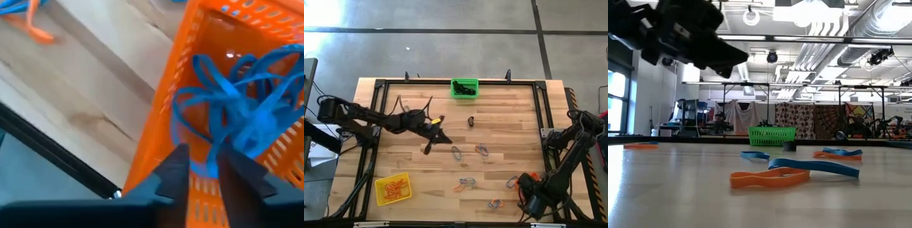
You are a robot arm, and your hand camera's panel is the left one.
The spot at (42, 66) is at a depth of 0.181 meters.
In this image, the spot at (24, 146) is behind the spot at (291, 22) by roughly 0.108 meters.
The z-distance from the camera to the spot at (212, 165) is 0.161 meters.
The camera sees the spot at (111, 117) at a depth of 0.189 meters.
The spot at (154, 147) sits 0.177 meters from the camera.
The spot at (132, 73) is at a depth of 0.172 meters.
